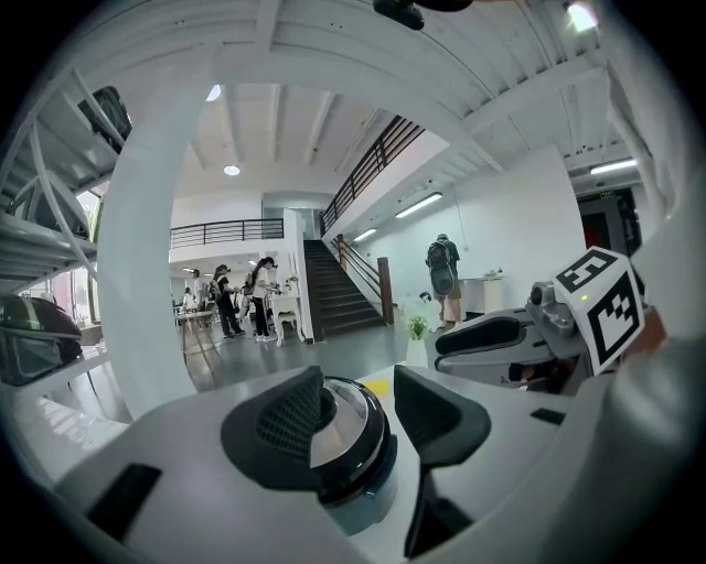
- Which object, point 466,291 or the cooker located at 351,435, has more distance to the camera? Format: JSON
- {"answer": "point 466,291"}
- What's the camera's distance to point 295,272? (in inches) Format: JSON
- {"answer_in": 106.9}
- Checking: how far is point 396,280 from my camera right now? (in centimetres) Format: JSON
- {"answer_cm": 465.5}
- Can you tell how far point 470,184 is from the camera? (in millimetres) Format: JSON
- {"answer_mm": 2398}
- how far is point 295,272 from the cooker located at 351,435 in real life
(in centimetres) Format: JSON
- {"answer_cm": 277.0}
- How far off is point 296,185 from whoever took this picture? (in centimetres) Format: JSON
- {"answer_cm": 616.7}
